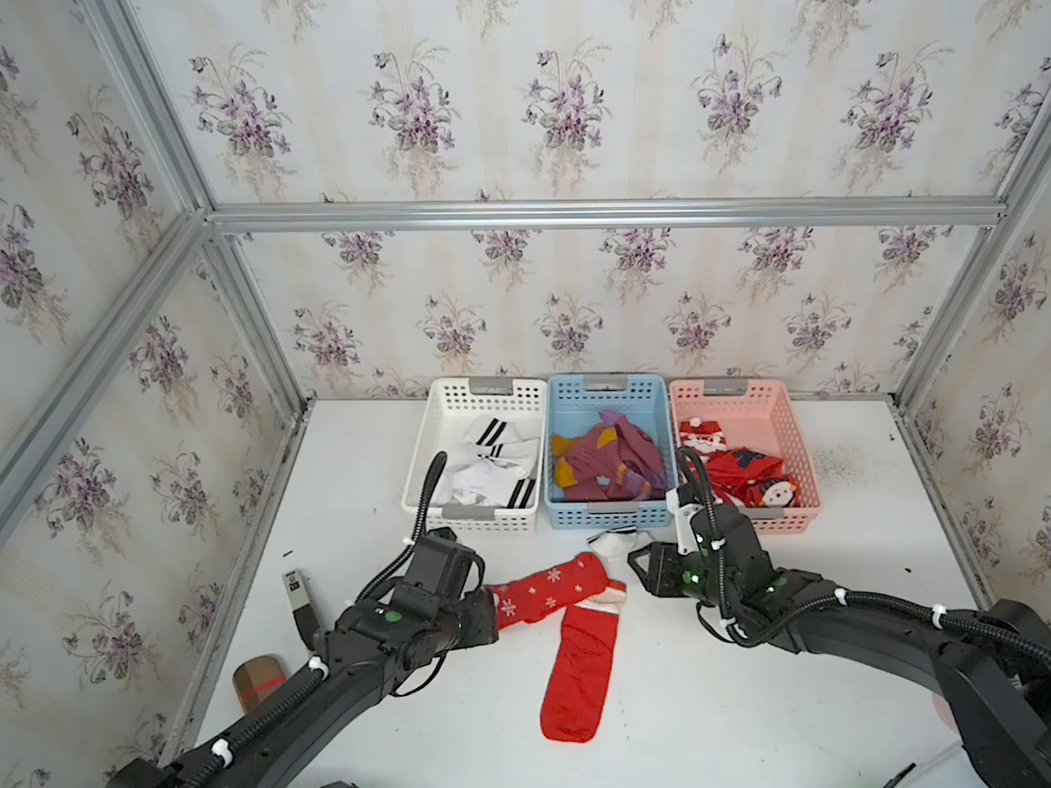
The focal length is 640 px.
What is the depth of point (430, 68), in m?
0.84
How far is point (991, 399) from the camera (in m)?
1.04
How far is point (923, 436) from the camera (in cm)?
122.5
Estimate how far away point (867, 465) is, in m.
1.13
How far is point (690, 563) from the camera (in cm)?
78.1
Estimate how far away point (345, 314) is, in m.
1.11
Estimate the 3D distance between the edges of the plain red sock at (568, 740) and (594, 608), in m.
0.19
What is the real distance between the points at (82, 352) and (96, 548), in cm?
23.1
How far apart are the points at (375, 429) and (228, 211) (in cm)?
42.7
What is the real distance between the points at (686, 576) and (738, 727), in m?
0.23
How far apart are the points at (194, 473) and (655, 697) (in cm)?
74.6
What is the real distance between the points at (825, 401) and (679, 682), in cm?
64.1
